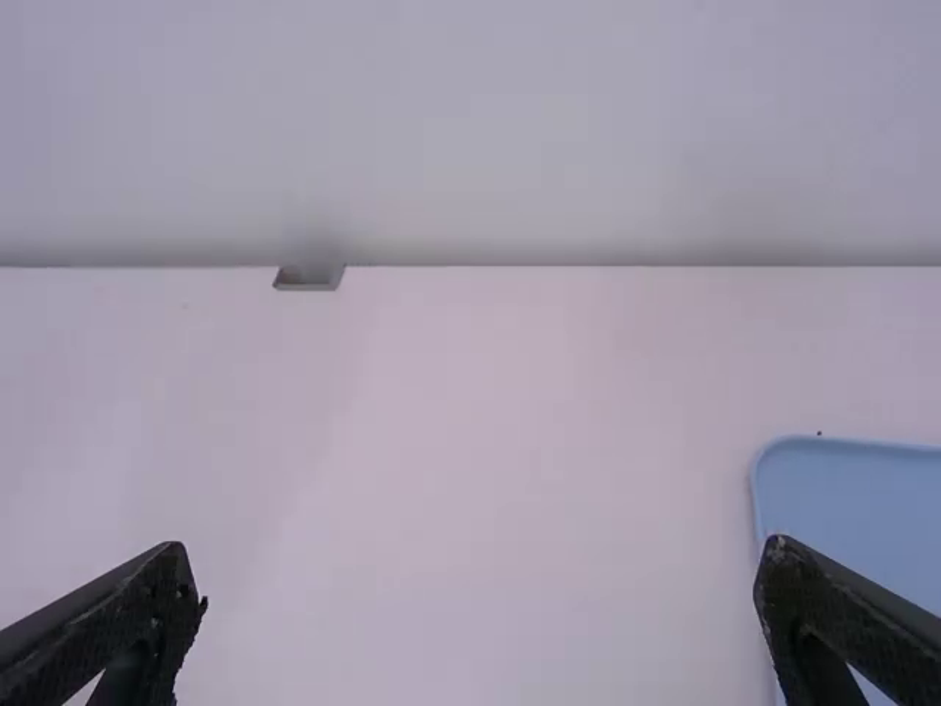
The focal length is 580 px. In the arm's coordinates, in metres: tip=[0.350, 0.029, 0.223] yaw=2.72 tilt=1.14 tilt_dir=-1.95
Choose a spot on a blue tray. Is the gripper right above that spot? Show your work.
Blue tray: at (860, 500)
Spot straight below the gripper: below the picture
Error right in the picture ≈ 0.206 m
Error up in the picture ≈ 0.118 m
Picture right, in the arm's axes = (cos(yaw), sin(yaw)) = (cos(2.72), sin(2.72)) = (-0.912, 0.409)
Picture up, in the arm's axes = (-sin(yaw), cos(yaw)) = (-0.409, -0.912)
Move = error right × picture right + error up × picture up = 0.206 × (-0.912, 0.409) + 0.118 × (-0.409, -0.912) = (-0.236, -0.023) m
Goal = tip + move = (0.350, 0.029) + (-0.236, -0.023) = (0.114, 0.006) m
Length of the move = √((-0.236)² + (-0.023)²) = 0.237 m
Lined up (within 0.02 m)? 0.237 ≥ 0.02, so no
